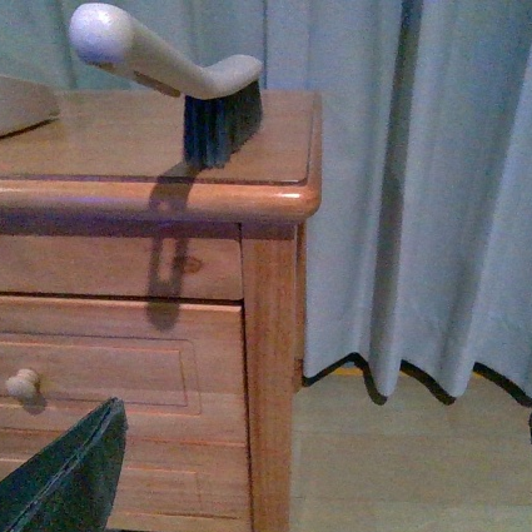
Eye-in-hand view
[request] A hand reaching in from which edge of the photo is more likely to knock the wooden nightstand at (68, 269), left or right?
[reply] Left.
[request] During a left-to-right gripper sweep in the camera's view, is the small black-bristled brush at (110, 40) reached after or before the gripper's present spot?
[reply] Before.
